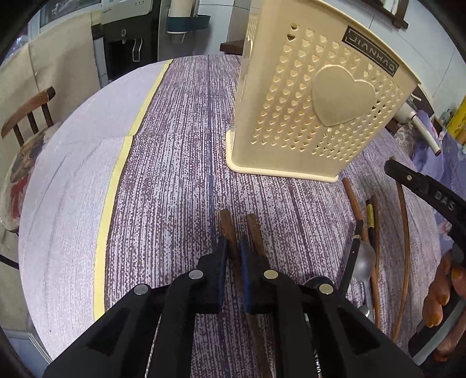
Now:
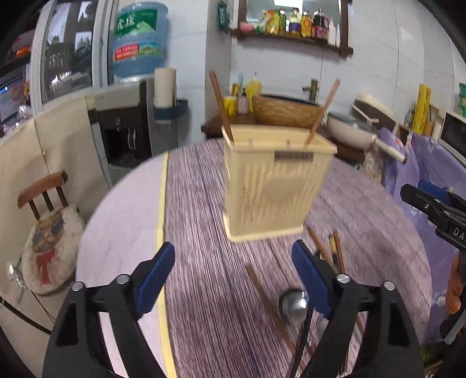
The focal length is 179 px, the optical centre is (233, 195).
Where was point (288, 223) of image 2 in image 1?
[323, 165]
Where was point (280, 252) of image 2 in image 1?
[305, 206]
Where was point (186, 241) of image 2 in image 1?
[161, 158]
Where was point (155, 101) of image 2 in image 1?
[170, 11]
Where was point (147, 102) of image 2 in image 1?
[160, 12]
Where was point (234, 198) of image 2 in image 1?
[254, 86]
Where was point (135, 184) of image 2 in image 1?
[120, 87]
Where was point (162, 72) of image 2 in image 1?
out of view
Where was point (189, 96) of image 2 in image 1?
[212, 12]
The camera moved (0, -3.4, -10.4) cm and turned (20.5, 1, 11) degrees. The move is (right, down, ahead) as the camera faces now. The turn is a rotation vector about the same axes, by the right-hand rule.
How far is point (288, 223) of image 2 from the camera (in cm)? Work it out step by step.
Match in image 1: (323, 165)
Lens distortion: too large to triangulate
Estimated depth ≈ 27.2 cm
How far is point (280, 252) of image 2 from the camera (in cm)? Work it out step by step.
Match in image 1: (305, 206)
Lens distortion: small
With the camera's turn undone = (305, 206) rotated by (-20.5, -1, -11) degrees = (314, 259)
Shift in x = 314 − 280 = 34 px
Pixels from centre = 314 − 233 = 81 px
Depth = (focal length × move right − pixels from centre × move ahead) / shift = (179 × 0 − 81 × (-10.4)) / 34 = (0 − (-842.4)) / 34 = 842.4 / 34 = 24.8 cm
